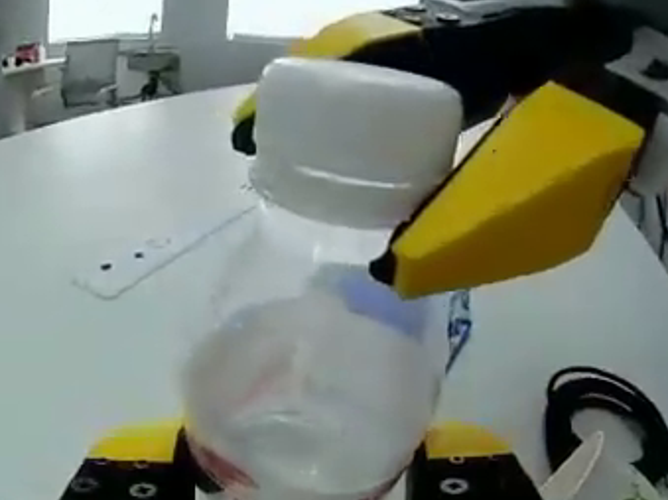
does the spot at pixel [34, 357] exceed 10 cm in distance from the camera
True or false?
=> True.
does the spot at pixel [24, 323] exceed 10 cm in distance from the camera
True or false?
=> True.
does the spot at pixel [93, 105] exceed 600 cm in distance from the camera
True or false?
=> False.
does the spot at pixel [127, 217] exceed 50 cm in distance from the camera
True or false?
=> False.
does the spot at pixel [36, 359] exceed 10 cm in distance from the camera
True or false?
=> True.
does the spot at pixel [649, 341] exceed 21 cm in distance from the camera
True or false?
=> True.
